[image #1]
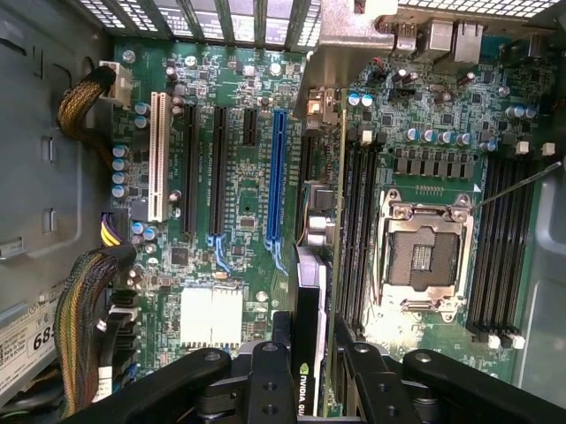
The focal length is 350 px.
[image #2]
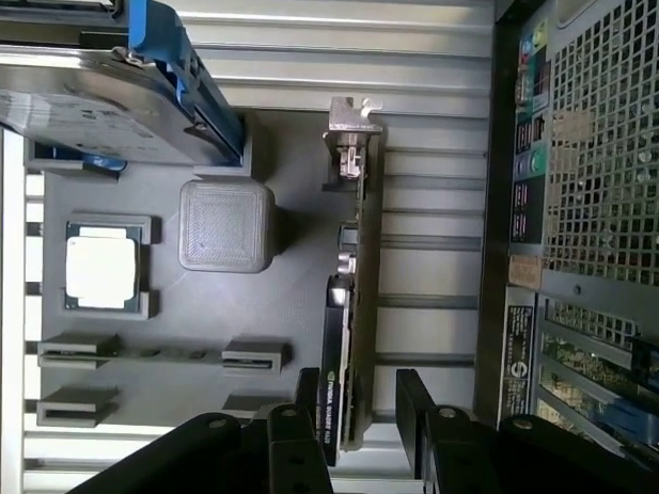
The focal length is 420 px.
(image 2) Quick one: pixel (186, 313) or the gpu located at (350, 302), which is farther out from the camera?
pixel (186, 313)
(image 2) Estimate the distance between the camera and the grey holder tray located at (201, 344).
around 27.1 centimeters
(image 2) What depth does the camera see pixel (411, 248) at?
around 27.8 centimeters
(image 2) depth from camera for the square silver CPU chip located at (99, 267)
around 25.5 centimeters
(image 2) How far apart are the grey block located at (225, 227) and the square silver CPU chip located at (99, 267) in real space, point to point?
around 16.3 centimeters
